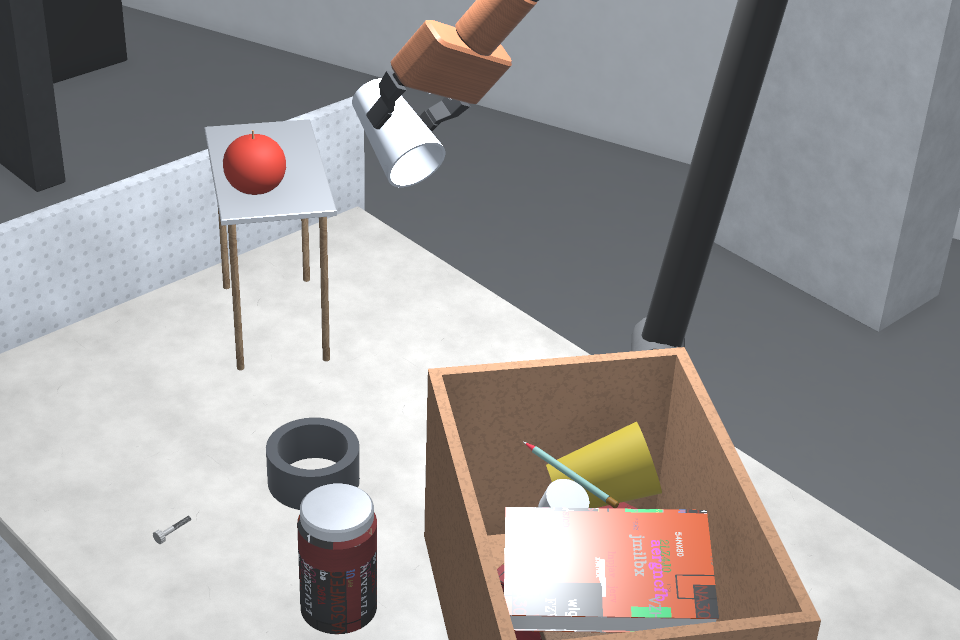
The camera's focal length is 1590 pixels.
[INFO] further back: the bolt at (161, 535) or the point at (558, 175): The point at (558, 175)
[INFO] estimated depth of the cup at (399, 139): 1.6 metres
[INFO] camera depth of the jar at (337, 558): 1.5 metres
[INFO] the point at (208, 142) distance from viewpoint: 1.9 metres
[INFO] nearer item, the point at (837, 36) vs the point at (310, 561): The point at (310, 561)
[INFO] the point at (749, 53) z distance from camera: 1.5 metres
